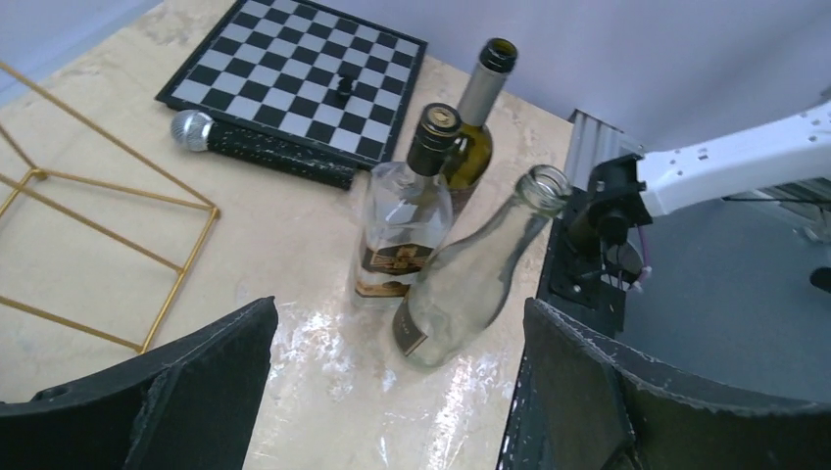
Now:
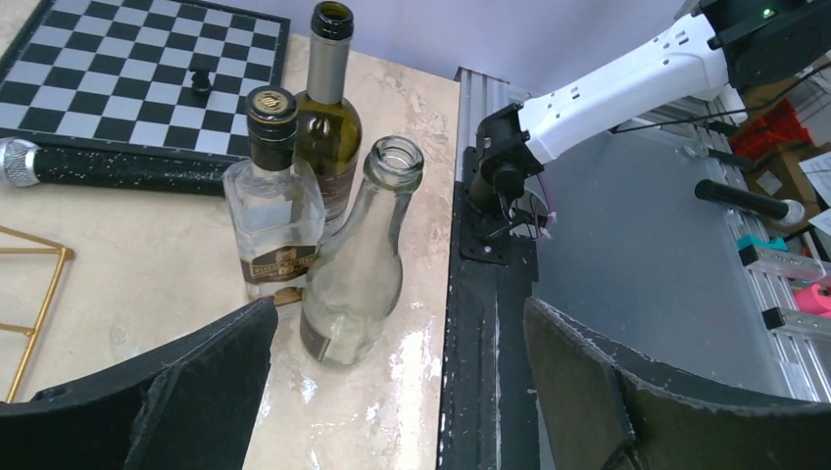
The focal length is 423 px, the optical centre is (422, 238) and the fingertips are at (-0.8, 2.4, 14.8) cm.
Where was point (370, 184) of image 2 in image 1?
[517, 204]
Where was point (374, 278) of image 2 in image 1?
[483, 291]
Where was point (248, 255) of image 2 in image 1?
[375, 244]
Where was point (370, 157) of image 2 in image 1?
[526, 179]
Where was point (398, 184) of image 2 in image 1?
[542, 208]
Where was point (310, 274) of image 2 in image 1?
[423, 274]
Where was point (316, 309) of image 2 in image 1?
[421, 307]
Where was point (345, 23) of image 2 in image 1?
[510, 59]
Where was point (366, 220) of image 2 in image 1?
[494, 235]
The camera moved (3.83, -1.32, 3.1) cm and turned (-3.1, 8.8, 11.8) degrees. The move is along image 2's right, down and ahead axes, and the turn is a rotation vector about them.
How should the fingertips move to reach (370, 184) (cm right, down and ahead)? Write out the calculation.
Match in image 1: (517, 204)
Lens distortion: small
Corrected for the turn = (517, 204) rotated by (3.1, -8.8, -11.8) degrees = (440, 170)
Disparity in x = 440 - 370 = 70 px
Pixels from centre = 440 - 422 = 18 px
Depth = (focal length * move right - pixels from centre * move ahead) / disparity = (423 * 3.83 - 18 * 3.1) / 70 = (1620.09 - 55.8) / 70 = 1564.29 / 70 = 22.3 cm
Right of the camera = (x - centre x) * depth / focal length = (370 - 422) * 22.3 / 423 = -2.7 cm
Down from the camera = (y - centre y) * depth / focal length = (184 - 238) * 22.3 / 423 = -2.8 cm
Offset = (right, down, depth) - fingertips = (-2.7, -2.8, 22.3) - (-0.8, 2.4, 14.8) = (-1.9, -5.2, 7.5) cm
Between the fingers? no
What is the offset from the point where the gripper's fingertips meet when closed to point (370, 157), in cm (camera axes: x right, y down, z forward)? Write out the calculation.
Match in image 1: (526, 179)
Lens distortion: small
Corrected for the turn = (526, 179) rotated by (3.1, -8.8, -11.8) degrees = (444, 144)
Disparity in x = 444 - 370 = 74 px
Pixels from centre = 444 - 422 = 22 px
Depth = (focal length * move right - pixels from centre * move ahead) / disparity = (423 * 3.83 - 22 * 3.1) / 74 = (1620.09 - 68.2) / 74 = 1551.89 / 74 = 21.0 cm
Right of the camera = (x - centre x) * depth / focal length = (370 - 422) * 21.0 / 423 = -2.6 cm
Down from the camera = (y - centre y) * depth / focal length = (157 - 238) * 21.0 / 423 = -4.0 cm
Offset = (right, down, depth) - fingertips = (-2.6, -4.0, 21.0) - (-0.8, 2.4, 14.8) = (-1.8, -6.4, 6.2) cm
Between the fingers? no
